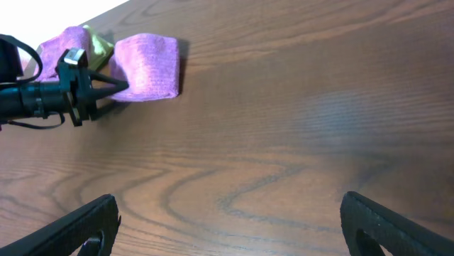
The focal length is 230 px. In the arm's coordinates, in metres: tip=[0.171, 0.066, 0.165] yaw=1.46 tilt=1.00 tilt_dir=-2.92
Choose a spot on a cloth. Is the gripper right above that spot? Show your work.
Cloth: at (144, 62)
Spot straight below the gripper: (302, 234)
Error right in the picture ≈ -0.208 m
Error up in the picture ≈ 0.262 m
Picture right, in the arm's axes = (cos(yaw), sin(yaw)) = (cos(1.46), sin(1.46)) = (0.111, 0.994)
Picture up, in the arm's axes = (-sin(yaw), cos(yaw)) = (-0.994, 0.111)
Move = error right × picture right + error up × picture up = -0.208 × (0.111, 0.994) + 0.262 × (-0.994, 0.111) = (-0.284, -0.178) m
New position = tip + move = (0.171, 0.066) + (-0.284, -0.178) = (-0.113, -0.112) m
Length of the move = √((-0.284)² + (-0.178)²) = 0.335 m
Lined up (within 0.02 m)? 0.335 ≥ 0.02, so no
